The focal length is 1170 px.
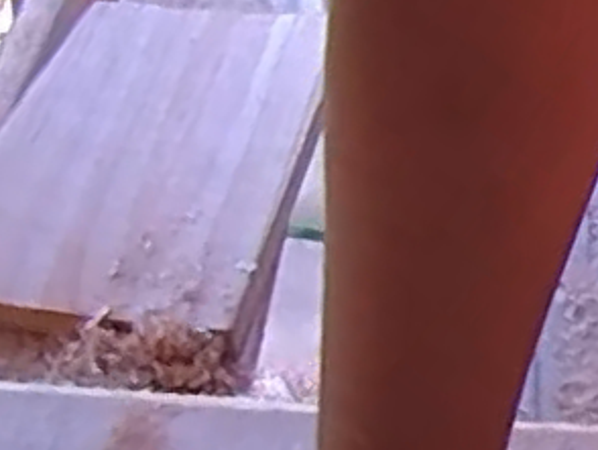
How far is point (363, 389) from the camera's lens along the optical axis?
1.055 feet

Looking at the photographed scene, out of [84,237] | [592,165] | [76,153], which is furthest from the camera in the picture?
[76,153]

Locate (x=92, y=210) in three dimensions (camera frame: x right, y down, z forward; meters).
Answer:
(-0.126, -0.009, 0.722)

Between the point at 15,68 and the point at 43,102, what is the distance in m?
0.19

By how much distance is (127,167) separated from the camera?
0.75 m

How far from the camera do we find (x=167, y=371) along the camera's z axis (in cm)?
61.2

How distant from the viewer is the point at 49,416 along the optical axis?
1.793 feet

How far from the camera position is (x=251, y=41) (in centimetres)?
86.3

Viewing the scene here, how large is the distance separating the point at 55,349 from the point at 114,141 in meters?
0.18

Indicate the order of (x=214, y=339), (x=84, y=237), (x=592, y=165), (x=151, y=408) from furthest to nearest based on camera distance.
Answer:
(x=84, y=237), (x=214, y=339), (x=151, y=408), (x=592, y=165)

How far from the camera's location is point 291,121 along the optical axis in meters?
0.77

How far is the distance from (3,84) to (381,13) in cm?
69.3

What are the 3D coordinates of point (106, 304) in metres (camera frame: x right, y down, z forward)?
(-0.107, 0.044, 0.652)

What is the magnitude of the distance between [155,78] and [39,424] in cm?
34.3

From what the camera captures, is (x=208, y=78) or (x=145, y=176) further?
(x=208, y=78)

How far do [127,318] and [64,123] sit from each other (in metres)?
0.21

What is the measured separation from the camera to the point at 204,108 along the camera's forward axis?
79.5 cm

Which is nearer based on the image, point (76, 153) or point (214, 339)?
point (214, 339)

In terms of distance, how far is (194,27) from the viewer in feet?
2.89

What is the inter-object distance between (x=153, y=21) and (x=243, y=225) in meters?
0.25

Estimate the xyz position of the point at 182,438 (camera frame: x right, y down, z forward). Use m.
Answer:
(-0.053, 0.097, 0.533)

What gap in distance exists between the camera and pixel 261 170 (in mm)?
735
